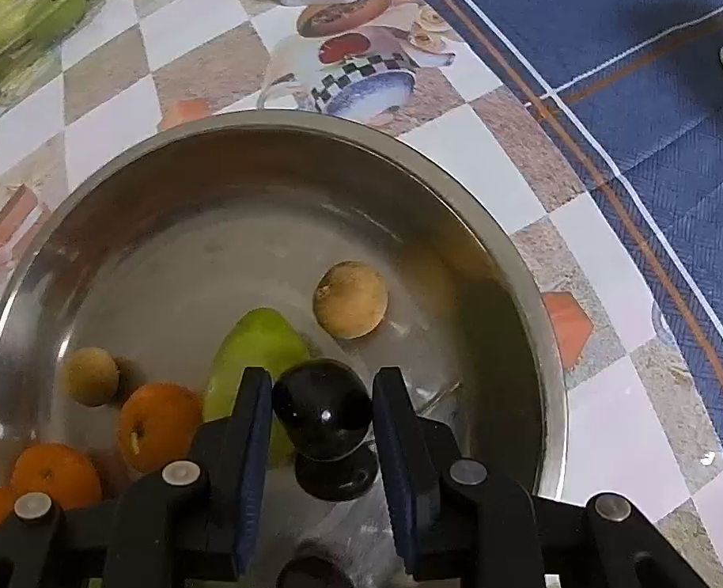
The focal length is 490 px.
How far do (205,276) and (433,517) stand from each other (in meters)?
0.15

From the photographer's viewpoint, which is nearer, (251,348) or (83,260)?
(251,348)

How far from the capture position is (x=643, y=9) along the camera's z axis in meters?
0.20

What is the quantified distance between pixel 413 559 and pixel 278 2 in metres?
0.28

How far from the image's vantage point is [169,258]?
201 mm

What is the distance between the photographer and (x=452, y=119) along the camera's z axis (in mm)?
196

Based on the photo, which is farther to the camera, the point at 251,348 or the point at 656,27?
the point at 656,27

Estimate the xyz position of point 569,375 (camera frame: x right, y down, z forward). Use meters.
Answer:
(0.074, 0.029, 0.159)

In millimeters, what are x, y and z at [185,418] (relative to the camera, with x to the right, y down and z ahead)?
(-59, 44, 155)

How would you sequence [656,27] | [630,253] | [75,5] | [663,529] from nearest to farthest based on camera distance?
[663,529], [630,253], [656,27], [75,5]

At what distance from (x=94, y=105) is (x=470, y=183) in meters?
0.22

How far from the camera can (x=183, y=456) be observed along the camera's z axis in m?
0.15

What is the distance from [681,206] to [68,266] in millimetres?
269

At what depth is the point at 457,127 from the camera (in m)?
0.19

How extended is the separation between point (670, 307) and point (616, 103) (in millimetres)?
93

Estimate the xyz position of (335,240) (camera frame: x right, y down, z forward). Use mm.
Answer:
(-10, -21, 189)

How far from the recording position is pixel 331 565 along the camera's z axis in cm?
14.5

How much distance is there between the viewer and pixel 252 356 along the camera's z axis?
0.484 feet

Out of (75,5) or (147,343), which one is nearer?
(147,343)

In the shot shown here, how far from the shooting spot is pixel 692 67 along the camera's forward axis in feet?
0.60

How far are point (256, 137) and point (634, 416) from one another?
177 mm

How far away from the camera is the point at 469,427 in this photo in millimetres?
160

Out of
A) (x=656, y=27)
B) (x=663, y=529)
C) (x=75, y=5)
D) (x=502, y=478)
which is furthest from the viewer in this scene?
(x=75, y=5)
